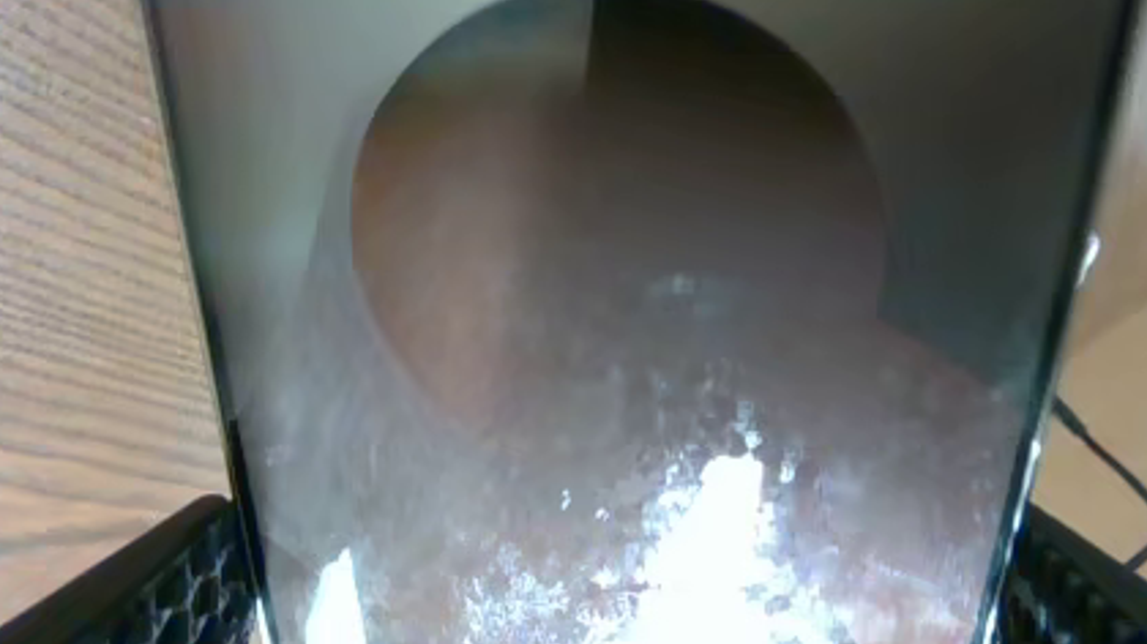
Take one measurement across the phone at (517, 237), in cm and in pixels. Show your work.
True size ≈ 7.9 cm
Opposite edges: (189, 237), (1085, 237)
Size in the image = 1085 − 189 = 896 px
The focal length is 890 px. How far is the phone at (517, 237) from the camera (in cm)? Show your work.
Distance from the camera = focal length × true size / size in the image = 890 × 7.9 / 896 = 7.8 cm
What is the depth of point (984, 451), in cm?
8.4
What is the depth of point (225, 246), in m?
0.079
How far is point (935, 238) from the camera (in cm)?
7.7
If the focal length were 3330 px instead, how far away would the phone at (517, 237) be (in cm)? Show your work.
Distance from the camera = focal length × true size / size in the image = 3330 × 7.9 / 896 = 29.4 cm
